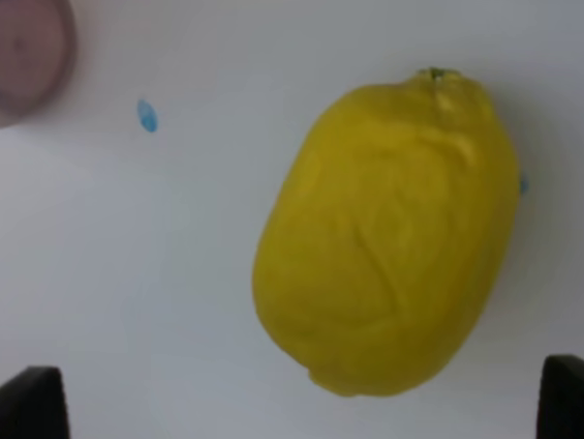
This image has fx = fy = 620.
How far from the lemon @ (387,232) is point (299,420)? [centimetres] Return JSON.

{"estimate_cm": 9.4}

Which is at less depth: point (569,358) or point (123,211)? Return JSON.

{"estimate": "point (569,358)"}

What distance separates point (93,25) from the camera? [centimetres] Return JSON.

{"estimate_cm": 22.4}

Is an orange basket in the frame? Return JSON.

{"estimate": false}

